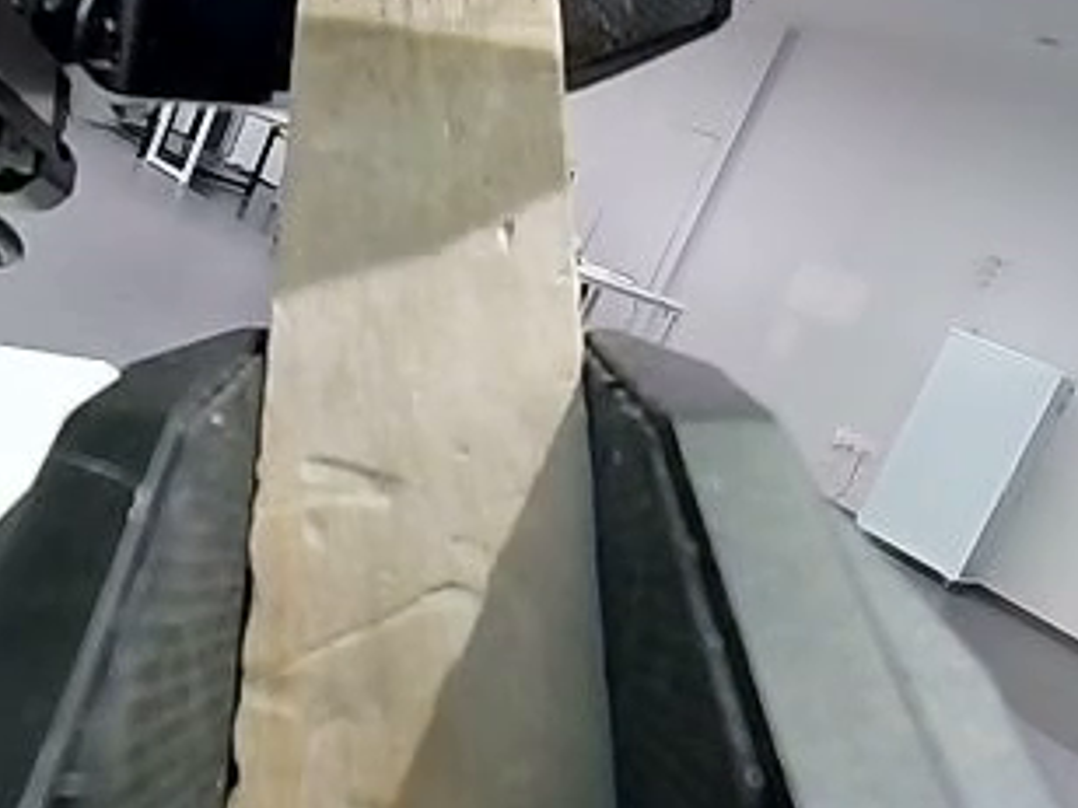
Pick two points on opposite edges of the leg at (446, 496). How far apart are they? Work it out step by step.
Real size ~ 2.7 cm
Edges: (257, 496), (589, 496)
Size in pixels = 589 - 257 = 332 px
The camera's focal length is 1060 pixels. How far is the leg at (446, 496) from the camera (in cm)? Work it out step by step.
Distance from the camera = focal length * real size / size in pixels = 1060 * 2.7 / 332 = 8.6 cm
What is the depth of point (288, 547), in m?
0.084
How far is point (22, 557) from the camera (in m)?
0.065
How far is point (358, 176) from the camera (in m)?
0.099
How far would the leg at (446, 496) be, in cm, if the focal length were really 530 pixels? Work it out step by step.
Distance from the camera = focal length * real size / size in pixels = 530 * 2.7 / 332 = 4.3 cm
